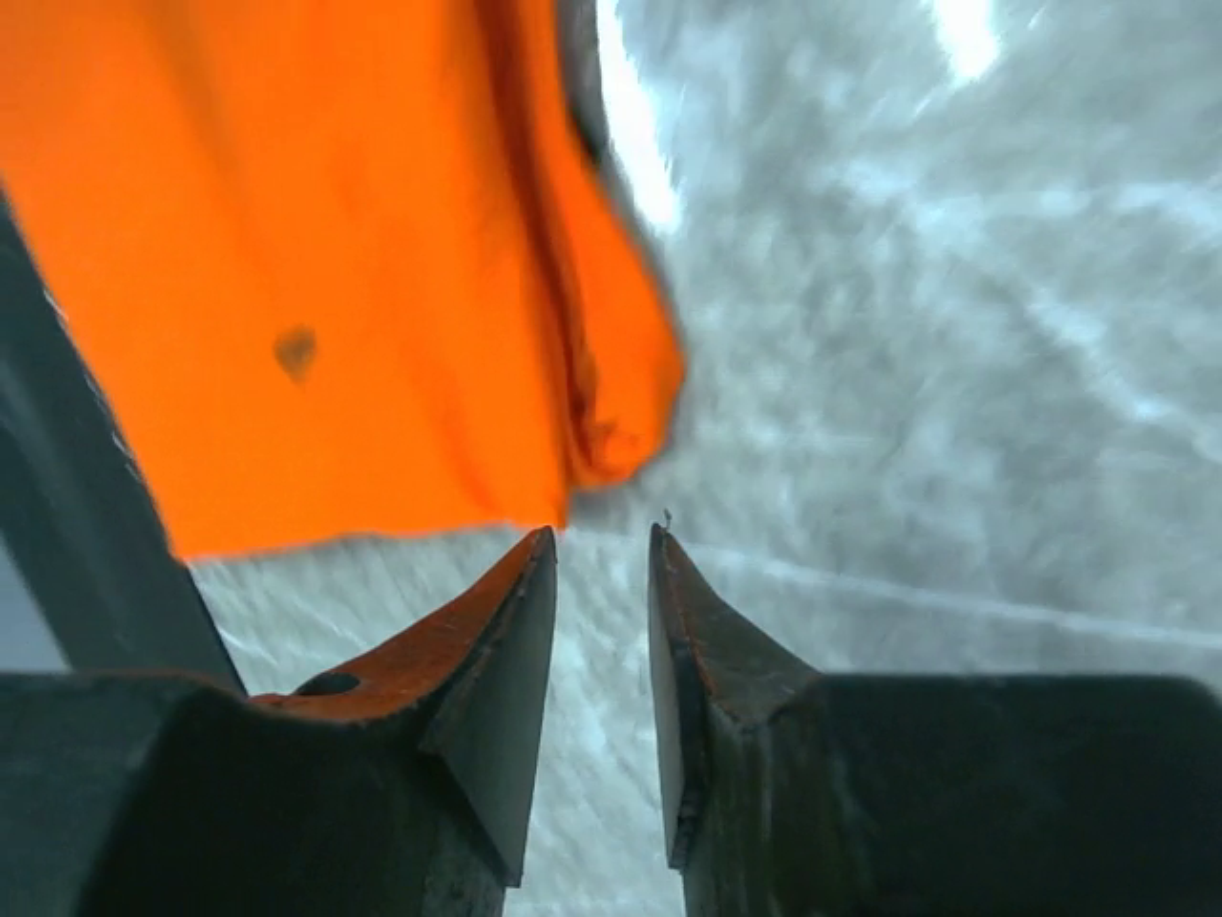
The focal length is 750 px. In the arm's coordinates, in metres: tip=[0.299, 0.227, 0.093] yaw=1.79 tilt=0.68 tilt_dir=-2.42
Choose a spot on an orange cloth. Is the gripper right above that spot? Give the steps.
Orange cloth: pixel (354, 291)
Where the gripper would land: (713, 442)
Error right in the image ≈ -0.102 m
Error up in the image ≈ 0.044 m
Image right, in the arm's axes = (cos(yaw), sin(yaw)) = (cos(1.79), sin(1.79)) = (-0.217, 0.976)
Image up, in the arm's axes = (-sin(yaw), cos(yaw)) = (-0.976, -0.217)
Move = error right × image right + error up × image up = -0.102 × (-0.217, 0.976) + 0.044 × (-0.976, -0.217) = (-0.021, -0.109) m
Target = tip + move = (0.299, 0.227) + (-0.021, -0.109) = (0.278, 0.118) m
Length of the move = √((-0.021)² + (-0.109)²) = 0.111 m
Lined up (within 0.02 m)? 0.111 ≥ 0.02, so no
